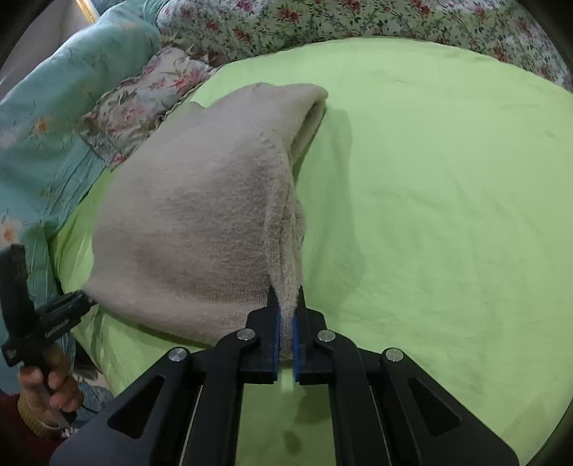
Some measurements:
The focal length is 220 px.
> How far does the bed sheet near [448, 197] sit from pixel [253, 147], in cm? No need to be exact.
The distance is about 14cm.
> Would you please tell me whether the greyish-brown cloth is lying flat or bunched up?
Bunched up, with folds.
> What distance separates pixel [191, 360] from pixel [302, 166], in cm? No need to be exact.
It comes to 17cm.
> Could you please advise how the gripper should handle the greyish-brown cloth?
Pinch gently and lift slowly.
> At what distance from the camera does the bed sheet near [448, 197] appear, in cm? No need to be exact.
About 13cm from the camera.
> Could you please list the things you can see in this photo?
I can see a greyish-brown cloth, a light green surface, floral fabric, teal fabric, black gripper parts and part of a person's hand.
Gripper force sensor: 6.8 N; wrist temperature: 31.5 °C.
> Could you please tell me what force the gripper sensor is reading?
The gripper force sensor is reading 6.8 N.
